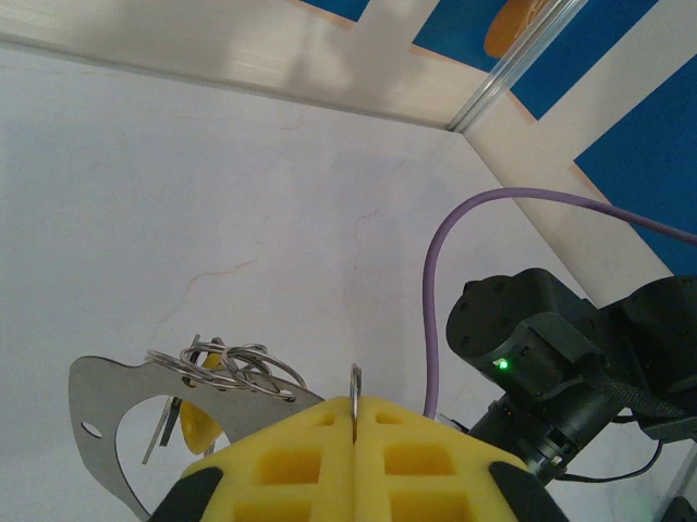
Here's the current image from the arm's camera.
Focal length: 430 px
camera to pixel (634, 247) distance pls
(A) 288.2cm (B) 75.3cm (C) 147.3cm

B

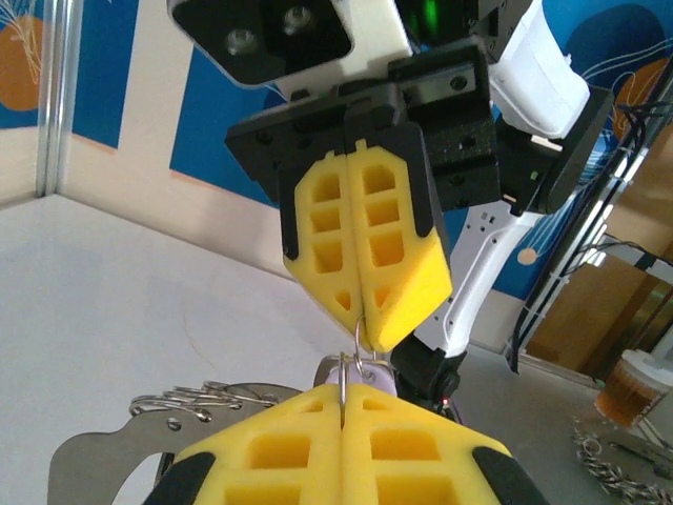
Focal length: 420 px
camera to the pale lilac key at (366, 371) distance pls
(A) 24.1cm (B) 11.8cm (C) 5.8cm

B

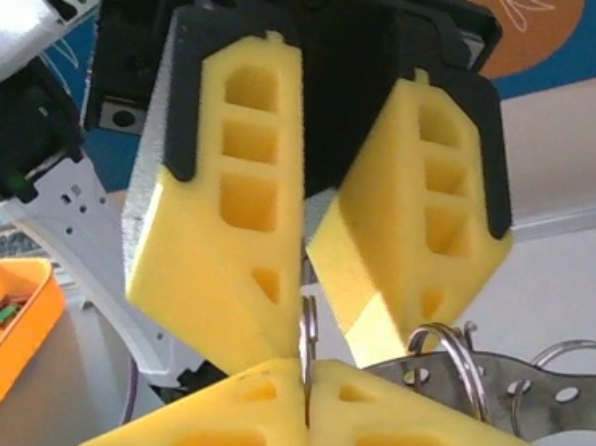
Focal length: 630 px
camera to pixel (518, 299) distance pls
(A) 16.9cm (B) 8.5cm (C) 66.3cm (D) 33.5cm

C

